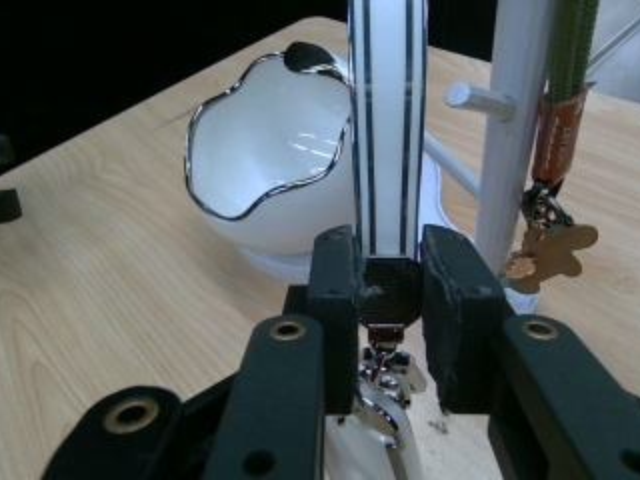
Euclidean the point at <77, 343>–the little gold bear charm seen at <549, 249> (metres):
0.293
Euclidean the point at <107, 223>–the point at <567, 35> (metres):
0.359
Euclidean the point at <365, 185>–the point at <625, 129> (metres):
0.346
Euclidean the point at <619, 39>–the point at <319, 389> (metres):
2.050
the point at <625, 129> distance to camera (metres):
0.331
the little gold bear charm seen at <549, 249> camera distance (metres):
0.202
